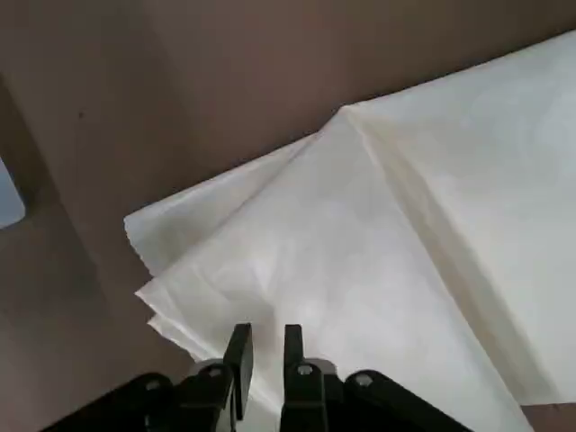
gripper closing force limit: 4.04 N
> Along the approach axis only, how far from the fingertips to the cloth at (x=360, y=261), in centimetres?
9.7 cm
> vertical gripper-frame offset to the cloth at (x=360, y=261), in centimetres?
up by 1.2 cm
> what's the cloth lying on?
a brown surface
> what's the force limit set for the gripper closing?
4.04 N
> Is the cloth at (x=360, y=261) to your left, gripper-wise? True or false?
false
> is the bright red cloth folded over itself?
The folded cloth is white or cream, not red.
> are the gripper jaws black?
yes, they're black
